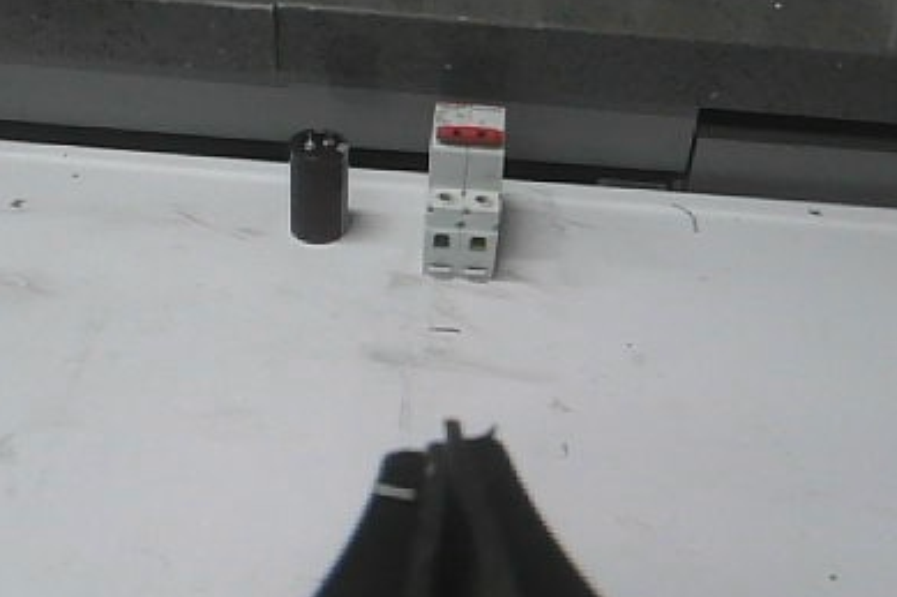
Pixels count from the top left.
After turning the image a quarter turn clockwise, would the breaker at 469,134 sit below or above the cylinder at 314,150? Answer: below
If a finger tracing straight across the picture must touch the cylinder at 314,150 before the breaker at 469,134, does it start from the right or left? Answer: left
